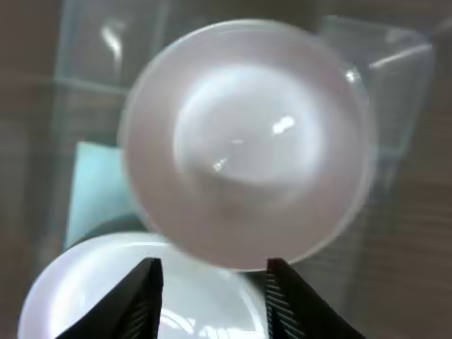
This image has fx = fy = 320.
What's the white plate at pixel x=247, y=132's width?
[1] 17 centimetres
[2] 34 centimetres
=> [1] 17 centimetres
